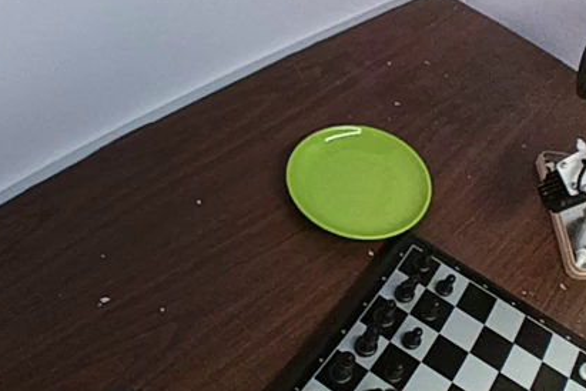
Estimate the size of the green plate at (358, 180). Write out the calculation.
Actual span ≈ 15.2 cm
Edge pixels: (287, 182), (431, 182)
Apparent span = 431 - 287 = 144 px
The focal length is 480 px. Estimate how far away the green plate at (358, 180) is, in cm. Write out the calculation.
Distance from the camera = focal length × actual span / apparent span = 480 × 15.2 / 144 = 50.7 cm
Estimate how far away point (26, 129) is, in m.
0.49
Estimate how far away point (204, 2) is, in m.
0.55
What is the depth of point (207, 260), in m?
0.44
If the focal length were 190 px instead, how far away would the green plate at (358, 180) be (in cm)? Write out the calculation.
Distance from the camera = focal length × actual span / apparent span = 190 × 15.2 / 144 = 20.1 cm
